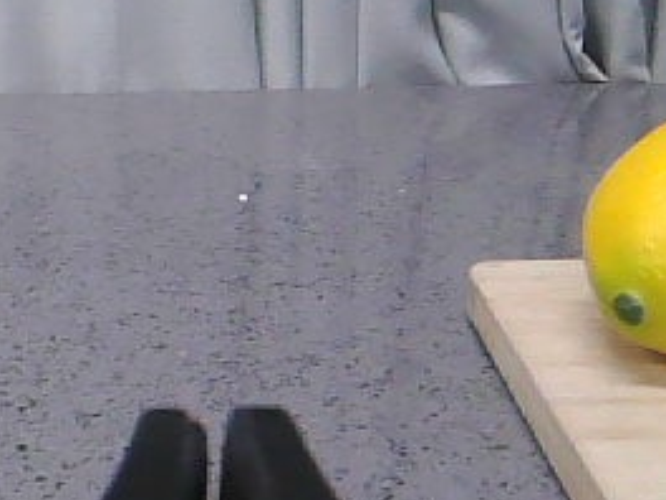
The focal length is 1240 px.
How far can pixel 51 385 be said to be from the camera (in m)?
0.382

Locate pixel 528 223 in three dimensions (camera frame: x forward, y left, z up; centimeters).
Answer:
(52.9, -8.1, 1.2)

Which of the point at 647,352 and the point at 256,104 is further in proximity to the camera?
the point at 256,104

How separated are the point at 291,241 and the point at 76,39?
285 millimetres

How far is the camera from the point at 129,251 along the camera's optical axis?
489 millimetres

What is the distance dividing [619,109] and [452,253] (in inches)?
9.60

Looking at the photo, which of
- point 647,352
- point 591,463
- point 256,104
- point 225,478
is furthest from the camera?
point 256,104

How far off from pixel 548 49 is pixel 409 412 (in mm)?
422

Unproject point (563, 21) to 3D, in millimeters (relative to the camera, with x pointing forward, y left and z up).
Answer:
(735, -134, 134)

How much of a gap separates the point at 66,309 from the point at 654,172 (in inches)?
8.02

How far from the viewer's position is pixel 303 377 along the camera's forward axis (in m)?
0.393

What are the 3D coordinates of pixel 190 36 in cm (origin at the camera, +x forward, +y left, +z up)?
(72.6, 8.4, 12.6)

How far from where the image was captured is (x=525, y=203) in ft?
1.815

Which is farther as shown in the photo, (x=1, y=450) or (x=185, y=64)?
(x=185, y=64)

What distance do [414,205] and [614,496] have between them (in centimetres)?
25.8

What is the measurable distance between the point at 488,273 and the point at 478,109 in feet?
0.932

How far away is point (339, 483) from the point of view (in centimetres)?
33.6

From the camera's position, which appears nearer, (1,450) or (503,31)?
(1,450)

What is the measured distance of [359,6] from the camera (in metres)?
0.726

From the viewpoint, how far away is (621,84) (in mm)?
752

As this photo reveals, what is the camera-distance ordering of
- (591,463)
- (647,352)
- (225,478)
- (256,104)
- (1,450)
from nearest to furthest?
(225,478)
(591,463)
(1,450)
(647,352)
(256,104)

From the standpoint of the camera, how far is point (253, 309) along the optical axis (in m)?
0.438

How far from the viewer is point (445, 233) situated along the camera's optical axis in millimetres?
514
